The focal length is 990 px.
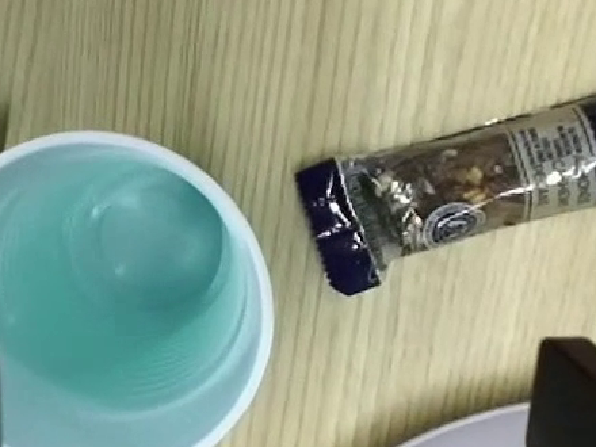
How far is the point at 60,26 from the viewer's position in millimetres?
358

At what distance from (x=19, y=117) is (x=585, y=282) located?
0.21 metres

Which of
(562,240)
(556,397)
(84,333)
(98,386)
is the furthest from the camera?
(562,240)

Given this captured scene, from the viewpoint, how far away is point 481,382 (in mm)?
377

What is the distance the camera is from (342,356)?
37.5 centimetres

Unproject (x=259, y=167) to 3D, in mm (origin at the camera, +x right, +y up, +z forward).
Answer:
(-15, 20, 366)

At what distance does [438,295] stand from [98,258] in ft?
0.40

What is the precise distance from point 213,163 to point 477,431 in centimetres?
13.3

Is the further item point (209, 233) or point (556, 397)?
point (209, 233)

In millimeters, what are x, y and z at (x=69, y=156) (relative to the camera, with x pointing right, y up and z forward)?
(-63, 19, 271)

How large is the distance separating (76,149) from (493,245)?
17.1 cm

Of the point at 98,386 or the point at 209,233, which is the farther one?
the point at 209,233

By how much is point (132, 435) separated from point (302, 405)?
113mm

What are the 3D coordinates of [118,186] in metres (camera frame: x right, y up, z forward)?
(-0.066, 0.014, 0.363)

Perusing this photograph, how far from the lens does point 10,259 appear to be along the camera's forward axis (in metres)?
0.30

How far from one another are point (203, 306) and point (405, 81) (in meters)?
0.10

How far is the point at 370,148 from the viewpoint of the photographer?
1.206 feet

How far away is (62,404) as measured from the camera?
28.6 cm

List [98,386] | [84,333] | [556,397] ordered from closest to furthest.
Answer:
[556,397]
[98,386]
[84,333]

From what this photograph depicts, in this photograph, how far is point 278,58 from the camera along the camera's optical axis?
363 millimetres

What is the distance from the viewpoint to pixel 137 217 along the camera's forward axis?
365 mm

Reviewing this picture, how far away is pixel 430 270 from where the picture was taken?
37.2 cm
